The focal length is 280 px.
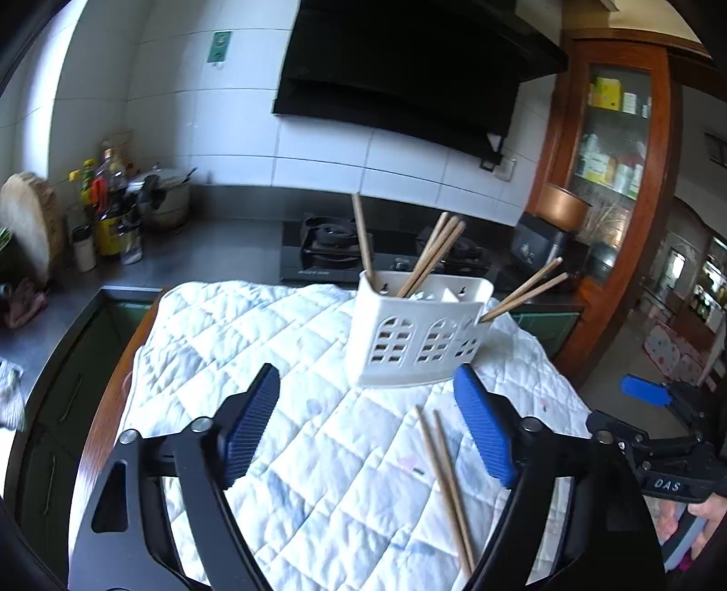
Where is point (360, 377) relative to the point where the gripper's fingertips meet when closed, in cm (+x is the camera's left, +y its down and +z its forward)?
(0.8, 7.3, 22.1)

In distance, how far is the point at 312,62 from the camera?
0.64 metres

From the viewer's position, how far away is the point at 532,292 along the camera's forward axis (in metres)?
0.31

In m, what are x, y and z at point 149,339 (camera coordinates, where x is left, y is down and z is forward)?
(0.331, 0.069, 0.328)

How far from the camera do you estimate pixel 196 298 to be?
0.44 m

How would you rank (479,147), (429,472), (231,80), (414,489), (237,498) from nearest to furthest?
1. (237,498)
2. (414,489)
3. (429,472)
4. (231,80)
5. (479,147)

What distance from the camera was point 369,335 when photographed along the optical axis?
1.042ft

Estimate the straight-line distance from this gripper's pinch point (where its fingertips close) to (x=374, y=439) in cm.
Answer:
20.8

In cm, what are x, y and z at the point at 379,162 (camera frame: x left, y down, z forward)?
(-4.6, -49.0, 96.3)

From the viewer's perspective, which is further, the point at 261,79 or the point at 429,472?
the point at 261,79

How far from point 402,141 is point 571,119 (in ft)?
2.87

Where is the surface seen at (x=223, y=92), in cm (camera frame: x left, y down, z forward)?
(49.1, -69.1, 68.0)

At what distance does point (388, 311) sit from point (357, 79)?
0.81 meters

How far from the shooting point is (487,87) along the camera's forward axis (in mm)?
776

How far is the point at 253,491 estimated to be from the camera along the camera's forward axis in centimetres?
20.4

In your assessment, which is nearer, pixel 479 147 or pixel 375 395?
pixel 375 395

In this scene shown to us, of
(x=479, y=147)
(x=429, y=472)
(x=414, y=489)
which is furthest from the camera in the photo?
(x=479, y=147)

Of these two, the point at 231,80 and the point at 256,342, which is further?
the point at 231,80

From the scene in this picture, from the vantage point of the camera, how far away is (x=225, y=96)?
0.69 metres

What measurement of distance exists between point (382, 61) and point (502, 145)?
1.938 feet

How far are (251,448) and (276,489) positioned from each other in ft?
0.65

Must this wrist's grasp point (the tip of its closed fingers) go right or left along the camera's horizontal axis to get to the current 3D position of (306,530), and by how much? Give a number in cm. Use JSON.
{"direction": "left", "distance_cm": 5.4}

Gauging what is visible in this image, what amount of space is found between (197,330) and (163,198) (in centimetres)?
52.5

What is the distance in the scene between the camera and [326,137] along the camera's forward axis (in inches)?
34.25

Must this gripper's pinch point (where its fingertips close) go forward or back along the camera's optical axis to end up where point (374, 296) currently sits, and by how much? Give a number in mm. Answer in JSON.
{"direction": "forward", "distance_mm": 160}

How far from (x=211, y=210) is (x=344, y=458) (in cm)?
93.3

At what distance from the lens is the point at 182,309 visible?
0.41 meters
